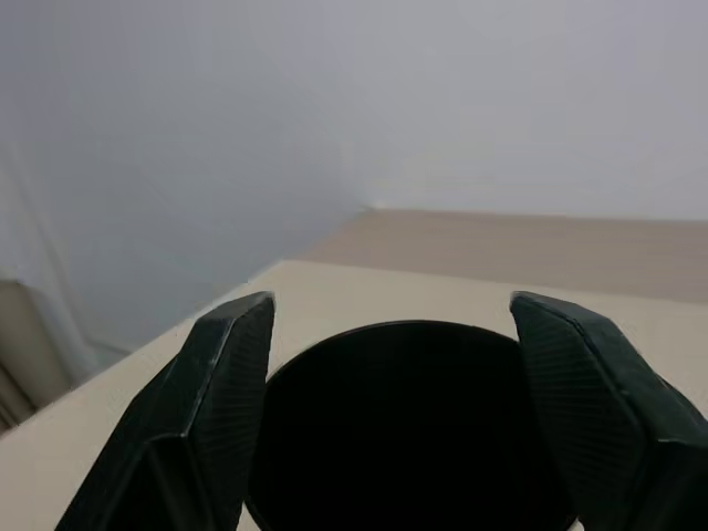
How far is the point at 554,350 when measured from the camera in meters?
0.079

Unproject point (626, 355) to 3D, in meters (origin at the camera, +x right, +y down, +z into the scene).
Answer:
(0.042, 0.014, 0.067)

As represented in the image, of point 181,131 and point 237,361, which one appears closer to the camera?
point 237,361

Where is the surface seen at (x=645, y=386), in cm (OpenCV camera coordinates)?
(4.2, 1.7, 6.2)

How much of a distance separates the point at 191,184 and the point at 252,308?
0.767 m

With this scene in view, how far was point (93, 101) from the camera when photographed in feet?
2.628

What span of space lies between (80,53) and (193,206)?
1.114 ft

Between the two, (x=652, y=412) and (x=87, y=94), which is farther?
(x=87, y=94)

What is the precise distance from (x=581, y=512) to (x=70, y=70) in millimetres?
1007

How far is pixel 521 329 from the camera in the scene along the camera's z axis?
0.098m

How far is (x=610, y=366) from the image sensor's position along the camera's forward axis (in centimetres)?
6.5

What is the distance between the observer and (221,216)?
78.5cm

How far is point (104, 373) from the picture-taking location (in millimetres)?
343

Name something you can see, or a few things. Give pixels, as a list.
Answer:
- round-rimmed dark plastic cup (405, 431)

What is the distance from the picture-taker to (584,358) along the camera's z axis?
6.9 centimetres

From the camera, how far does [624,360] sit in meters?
0.066

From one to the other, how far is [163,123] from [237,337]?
0.801 meters
